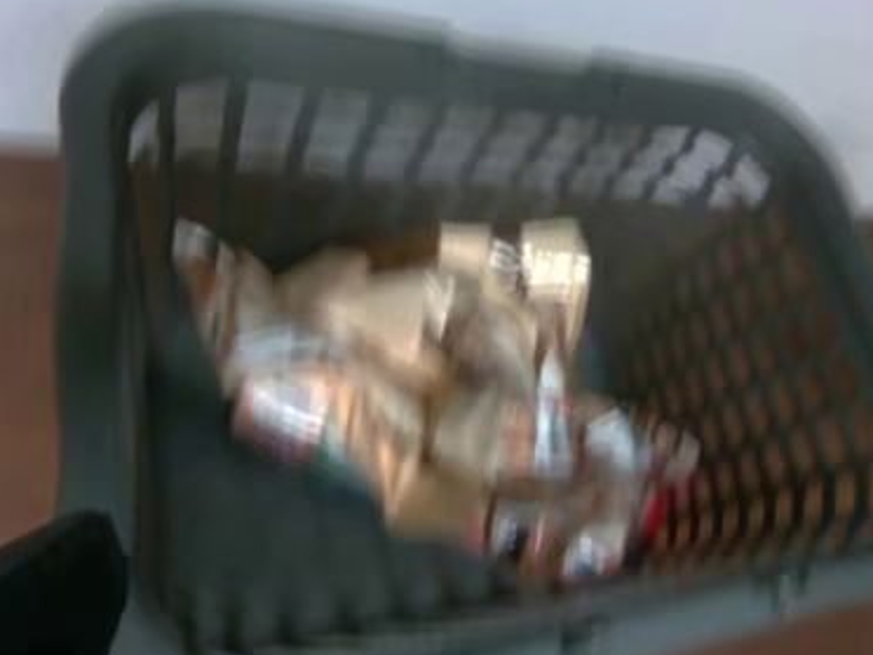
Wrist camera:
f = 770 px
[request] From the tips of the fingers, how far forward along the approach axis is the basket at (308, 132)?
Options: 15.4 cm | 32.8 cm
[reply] 32.8 cm
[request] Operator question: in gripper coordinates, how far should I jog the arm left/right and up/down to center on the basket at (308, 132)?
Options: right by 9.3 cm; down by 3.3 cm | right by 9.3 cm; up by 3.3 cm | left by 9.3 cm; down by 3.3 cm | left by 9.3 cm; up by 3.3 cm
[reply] left by 9.3 cm; down by 3.3 cm
